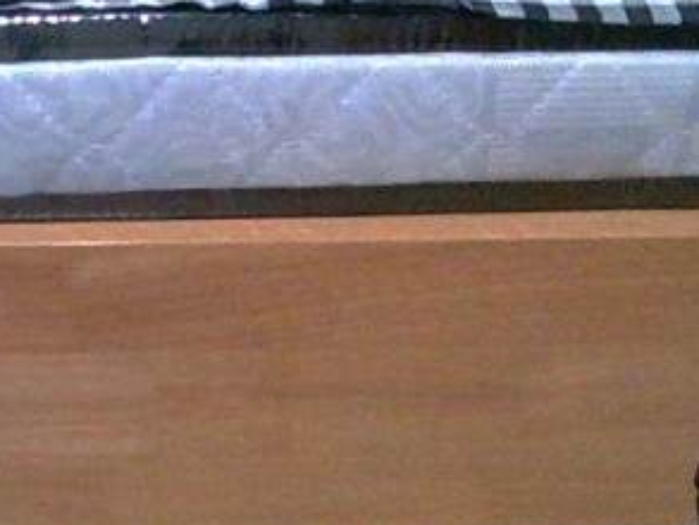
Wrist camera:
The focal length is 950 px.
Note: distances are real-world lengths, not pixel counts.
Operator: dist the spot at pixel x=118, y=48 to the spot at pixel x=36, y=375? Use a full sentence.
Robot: A string stretched from the spot at pixel x=118, y=48 to the spot at pixel x=36, y=375 would measure 134 millimeters.
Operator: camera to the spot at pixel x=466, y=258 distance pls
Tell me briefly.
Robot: The spot at pixel x=466, y=258 sits 373 millimeters from the camera.
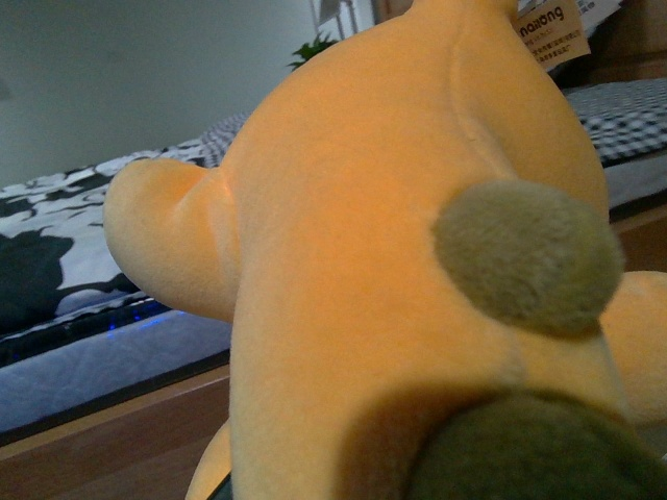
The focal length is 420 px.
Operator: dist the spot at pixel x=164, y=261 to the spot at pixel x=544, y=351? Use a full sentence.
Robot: A string stretched from the spot at pixel x=164, y=261 to the spot at pixel x=544, y=351 would measure 95 millimeters.
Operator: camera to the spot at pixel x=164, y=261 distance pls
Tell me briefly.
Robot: The spot at pixel x=164, y=261 sits 113 millimeters from the camera.
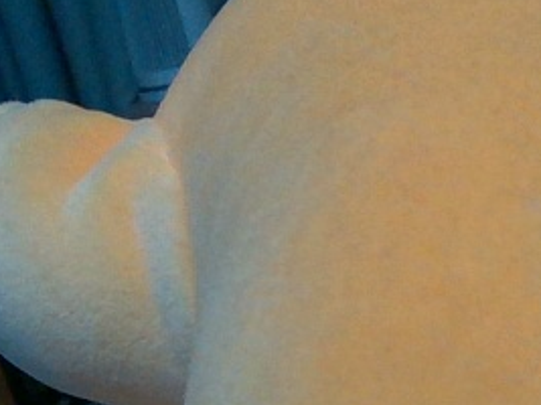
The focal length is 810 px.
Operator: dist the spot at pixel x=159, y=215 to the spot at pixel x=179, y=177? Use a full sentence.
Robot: A string stretched from the spot at pixel x=159, y=215 to the spot at pixel x=179, y=177 would measure 6 millimeters.
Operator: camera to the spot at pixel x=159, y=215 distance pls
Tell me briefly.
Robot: The spot at pixel x=159, y=215 sits 107 millimeters from the camera.
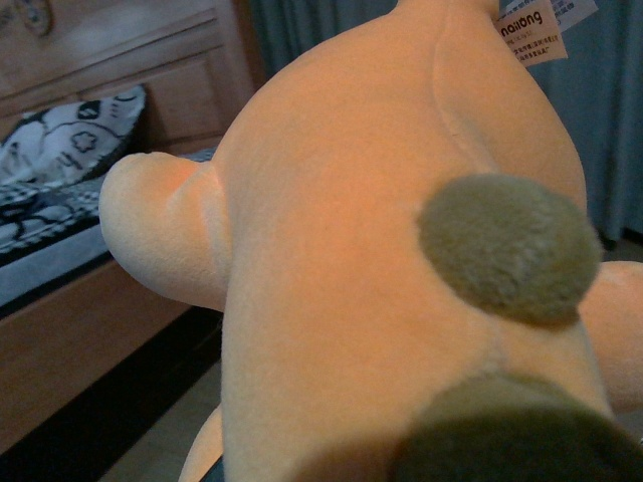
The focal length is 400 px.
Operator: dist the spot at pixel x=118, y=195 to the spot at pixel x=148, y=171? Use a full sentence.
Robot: A string stretched from the spot at pixel x=118, y=195 to the spot at pixel x=148, y=171 would measure 11 millimeters.
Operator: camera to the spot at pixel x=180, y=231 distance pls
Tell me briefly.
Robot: The spot at pixel x=180, y=231 sits 106 millimeters from the camera.
